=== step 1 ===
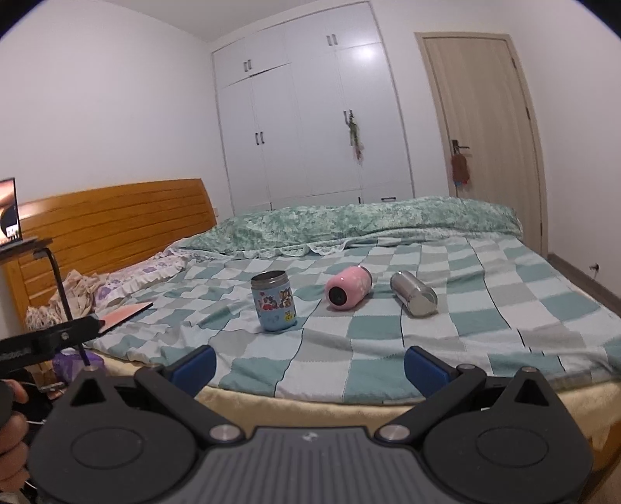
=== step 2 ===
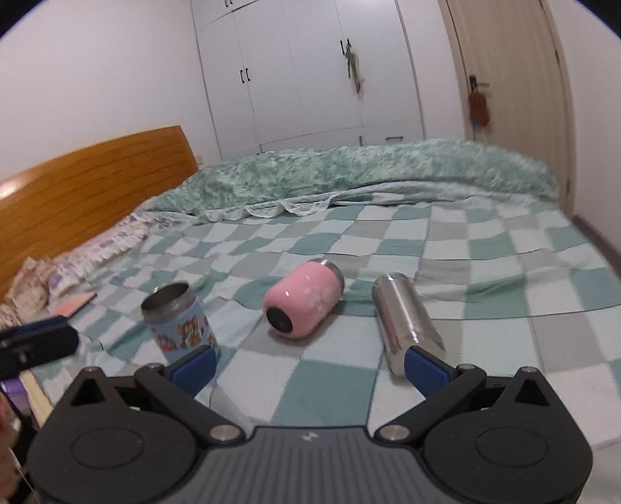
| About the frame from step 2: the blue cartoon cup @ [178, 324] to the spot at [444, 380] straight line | 31.6 cm |
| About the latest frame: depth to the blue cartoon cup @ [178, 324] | 32.7 cm |
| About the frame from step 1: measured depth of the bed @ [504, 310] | 46.2 cm |
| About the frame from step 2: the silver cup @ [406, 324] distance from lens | 30.9 cm |
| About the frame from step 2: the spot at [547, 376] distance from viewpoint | 22.5 cm |
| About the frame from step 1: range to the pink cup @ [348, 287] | 62.4 cm |
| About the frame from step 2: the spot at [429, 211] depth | 72.8 cm |
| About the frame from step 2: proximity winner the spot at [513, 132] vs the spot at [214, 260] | the spot at [214, 260] |
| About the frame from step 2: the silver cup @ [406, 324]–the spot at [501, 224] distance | 46.5 cm |
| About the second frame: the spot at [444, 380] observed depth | 9.5 cm |
